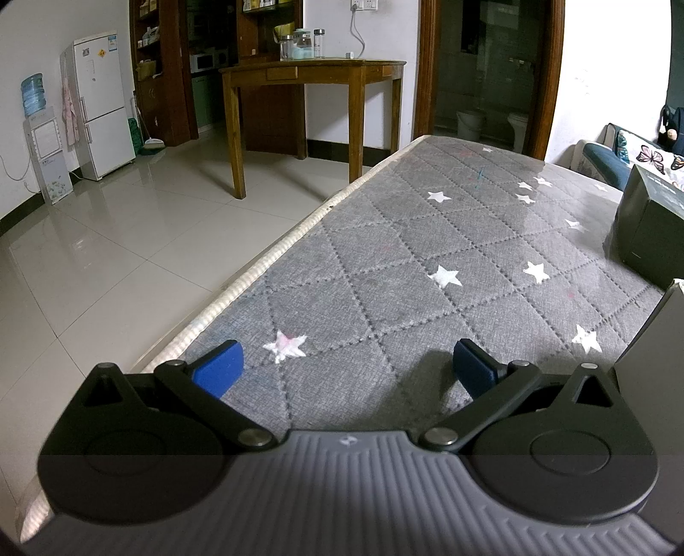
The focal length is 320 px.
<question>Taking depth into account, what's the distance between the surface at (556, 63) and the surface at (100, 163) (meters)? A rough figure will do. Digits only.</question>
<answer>3.50</answer>
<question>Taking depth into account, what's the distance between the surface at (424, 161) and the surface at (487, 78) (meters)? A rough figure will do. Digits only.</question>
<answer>3.79</answer>
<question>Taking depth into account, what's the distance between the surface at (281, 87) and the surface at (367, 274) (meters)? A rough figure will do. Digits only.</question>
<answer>2.30</answer>
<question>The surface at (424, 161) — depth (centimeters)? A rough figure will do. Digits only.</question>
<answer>37</answer>
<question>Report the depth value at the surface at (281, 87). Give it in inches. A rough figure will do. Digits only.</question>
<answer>80</answer>
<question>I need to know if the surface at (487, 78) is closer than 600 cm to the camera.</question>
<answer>Yes.</answer>
